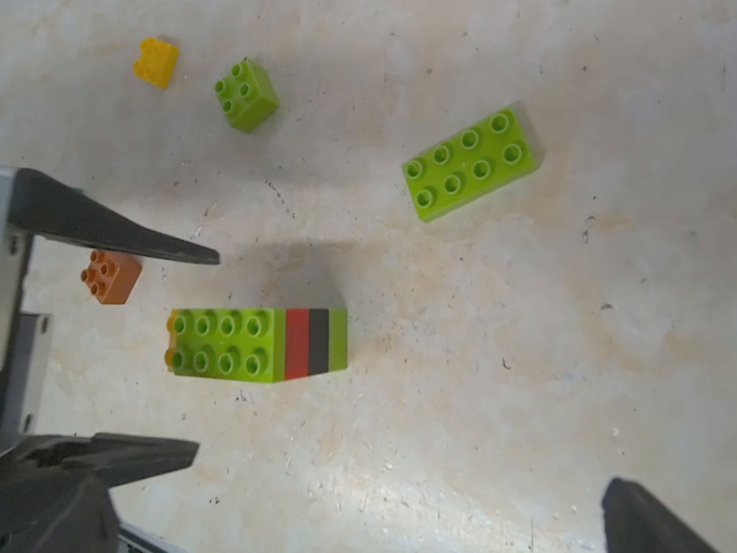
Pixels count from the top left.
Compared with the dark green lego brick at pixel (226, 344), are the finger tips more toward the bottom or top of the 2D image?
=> The finger tips are closer to the bottom edge than the dark green lego brick at pixel (226, 344).
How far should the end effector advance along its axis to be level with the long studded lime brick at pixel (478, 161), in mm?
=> 171 mm ahead.
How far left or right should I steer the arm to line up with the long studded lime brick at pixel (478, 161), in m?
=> That's 0.056 m to the right.
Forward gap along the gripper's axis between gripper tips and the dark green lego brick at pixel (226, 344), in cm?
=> Looks like 12.6 cm.
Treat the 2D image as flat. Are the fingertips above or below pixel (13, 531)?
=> In the 2D image, the fingertips are above pixel (13, 531).
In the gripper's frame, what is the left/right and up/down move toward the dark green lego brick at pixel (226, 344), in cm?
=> Move 6.5 cm to the left and 7.6 cm down.
